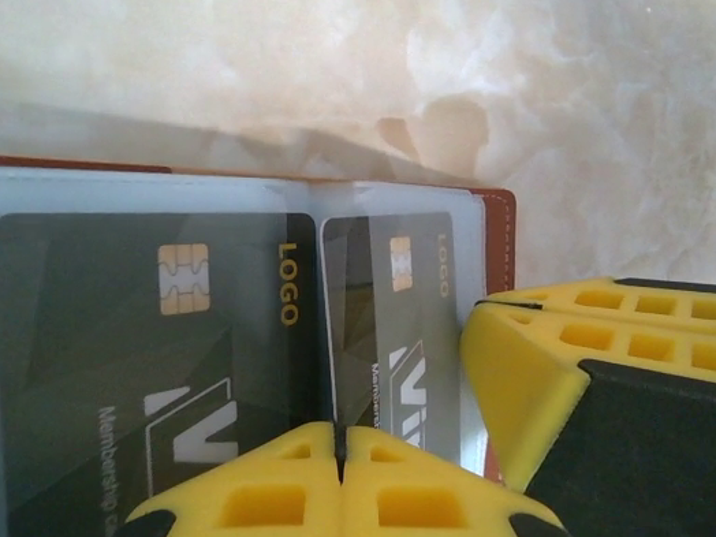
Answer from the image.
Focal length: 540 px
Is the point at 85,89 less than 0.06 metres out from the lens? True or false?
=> false
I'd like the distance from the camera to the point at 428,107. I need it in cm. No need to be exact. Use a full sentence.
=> The camera sees the point at 428,107 at a depth of 14 centimetres.
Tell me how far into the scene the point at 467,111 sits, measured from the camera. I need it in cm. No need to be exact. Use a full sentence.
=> The point at 467,111 lies at roughly 15 centimetres from the camera.
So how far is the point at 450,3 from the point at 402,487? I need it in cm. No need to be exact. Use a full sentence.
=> Taking depth into account, the point at 450,3 and the point at 402,487 are 12 centimetres apart.
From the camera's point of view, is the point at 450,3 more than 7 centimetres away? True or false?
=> true
